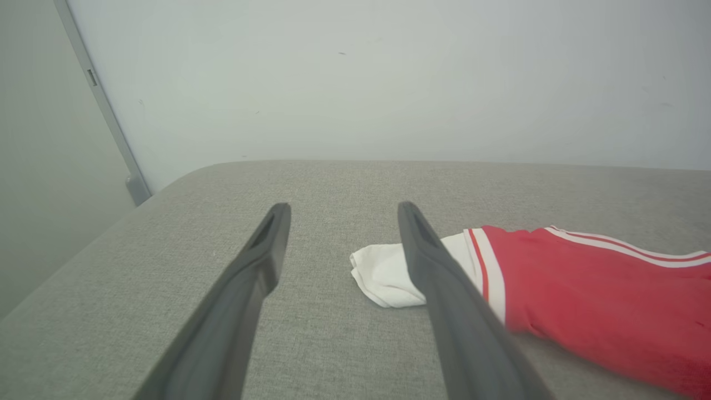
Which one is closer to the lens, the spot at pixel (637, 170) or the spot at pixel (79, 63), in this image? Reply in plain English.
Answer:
That would be the spot at pixel (637, 170).
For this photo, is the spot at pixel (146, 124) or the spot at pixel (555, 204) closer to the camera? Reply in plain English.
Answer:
I'd say the spot at pixel (555, 204).
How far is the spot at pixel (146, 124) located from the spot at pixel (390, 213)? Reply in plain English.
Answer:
The distance is about 28.6 inches.
